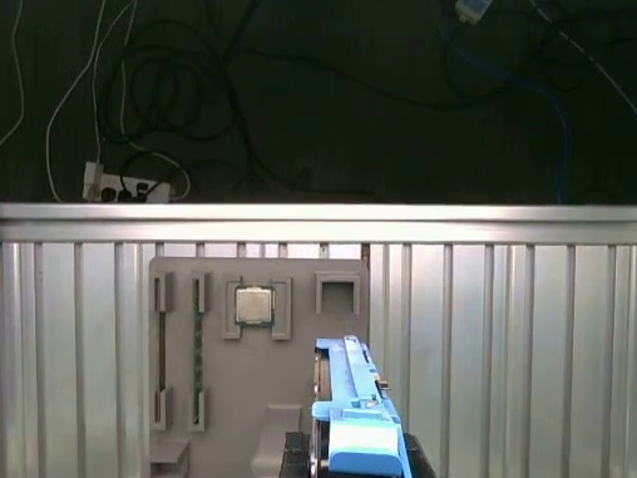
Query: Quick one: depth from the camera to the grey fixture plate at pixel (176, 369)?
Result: 0.469 m
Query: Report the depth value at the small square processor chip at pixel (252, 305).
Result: 0.458 m
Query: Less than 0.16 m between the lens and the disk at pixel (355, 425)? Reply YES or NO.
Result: YES
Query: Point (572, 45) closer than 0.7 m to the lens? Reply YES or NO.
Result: NO
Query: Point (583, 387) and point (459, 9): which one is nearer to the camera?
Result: Point (583, 387)
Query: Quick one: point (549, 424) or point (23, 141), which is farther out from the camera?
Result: Point (23, 141)
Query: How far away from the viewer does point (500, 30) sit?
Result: 1.311 m
